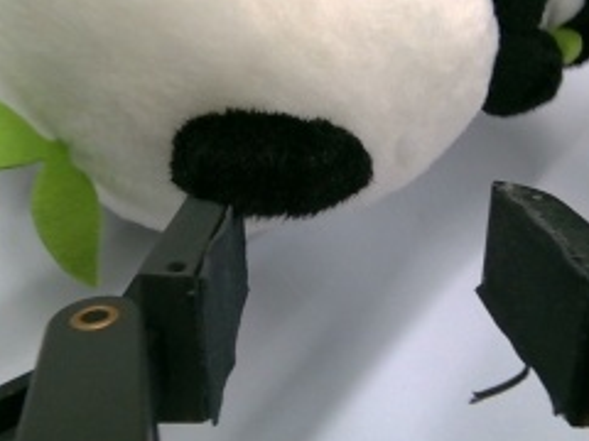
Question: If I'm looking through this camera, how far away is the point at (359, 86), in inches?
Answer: roughly 4.7 inches

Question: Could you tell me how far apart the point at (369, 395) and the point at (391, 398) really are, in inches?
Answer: roughly 0.3 inches

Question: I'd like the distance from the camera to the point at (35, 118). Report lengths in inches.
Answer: roughly 5.2 inches

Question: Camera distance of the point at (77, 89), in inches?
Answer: roughly 4.8 inches

